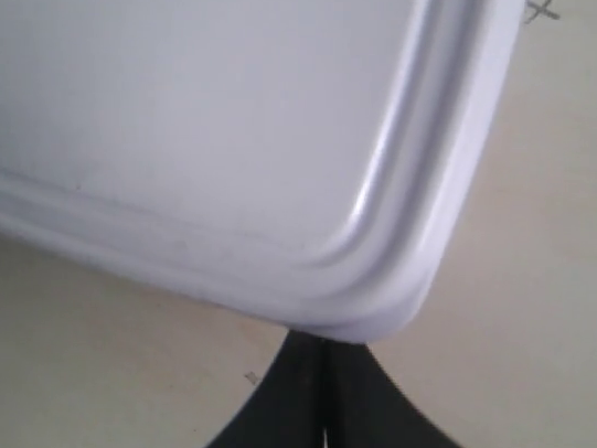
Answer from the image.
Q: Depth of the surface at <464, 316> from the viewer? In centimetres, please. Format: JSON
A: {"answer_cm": 15.5}
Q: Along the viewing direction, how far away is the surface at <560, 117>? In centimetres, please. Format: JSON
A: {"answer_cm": 14.4}
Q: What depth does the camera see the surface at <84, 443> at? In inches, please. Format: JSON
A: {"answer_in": 8.5}
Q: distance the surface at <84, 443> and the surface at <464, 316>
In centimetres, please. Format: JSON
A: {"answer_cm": 15.3}
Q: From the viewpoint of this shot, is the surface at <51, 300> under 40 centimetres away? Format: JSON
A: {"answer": true}
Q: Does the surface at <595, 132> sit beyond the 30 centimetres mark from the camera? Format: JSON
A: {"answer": false}
